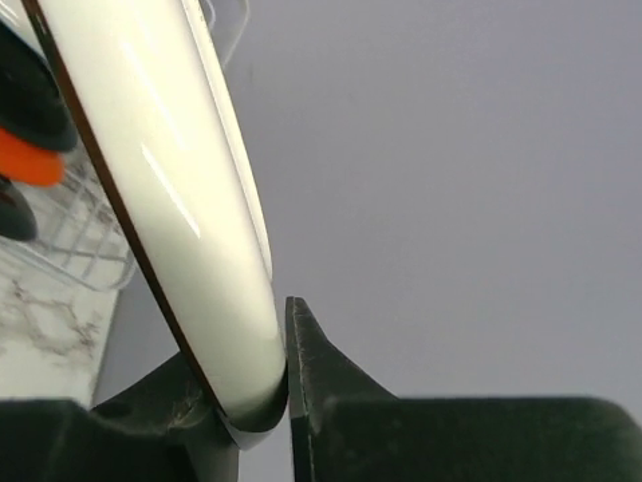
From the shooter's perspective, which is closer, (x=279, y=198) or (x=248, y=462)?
(x=248, y=462)

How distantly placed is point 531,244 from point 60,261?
0.37 m

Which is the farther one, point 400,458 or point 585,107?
point 585,107

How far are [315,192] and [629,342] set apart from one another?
0.819 feet

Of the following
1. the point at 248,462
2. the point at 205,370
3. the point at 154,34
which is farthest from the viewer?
the point at 248,462

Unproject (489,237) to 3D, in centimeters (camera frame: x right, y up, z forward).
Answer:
(11.1, 0.2, 35.3)

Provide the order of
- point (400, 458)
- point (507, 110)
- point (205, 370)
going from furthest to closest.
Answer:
point (507, 110), point (205, 370), point (400, 458)

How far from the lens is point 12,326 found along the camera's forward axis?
40.5 centimetres

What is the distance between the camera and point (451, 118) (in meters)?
0.40

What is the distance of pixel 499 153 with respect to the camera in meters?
0.37

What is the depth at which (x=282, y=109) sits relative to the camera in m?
0.50

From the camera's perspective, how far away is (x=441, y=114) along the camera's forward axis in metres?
0.40

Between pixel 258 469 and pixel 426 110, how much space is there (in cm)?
30.4

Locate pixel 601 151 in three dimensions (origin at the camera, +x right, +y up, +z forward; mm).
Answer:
(170, 54, 329)

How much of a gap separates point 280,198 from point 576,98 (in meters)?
0.24

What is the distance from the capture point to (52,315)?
1.422ft

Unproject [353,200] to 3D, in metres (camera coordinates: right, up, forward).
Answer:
(0.025, 0.033, 0.423)

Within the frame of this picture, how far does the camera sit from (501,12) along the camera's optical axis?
397 mm

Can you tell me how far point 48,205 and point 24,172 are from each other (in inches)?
5.21

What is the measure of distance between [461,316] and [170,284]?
298mm

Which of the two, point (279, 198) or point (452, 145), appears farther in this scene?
point (279, 198)

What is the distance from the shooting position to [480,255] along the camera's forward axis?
35.3 centimetres

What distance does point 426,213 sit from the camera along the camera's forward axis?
384 millimetres
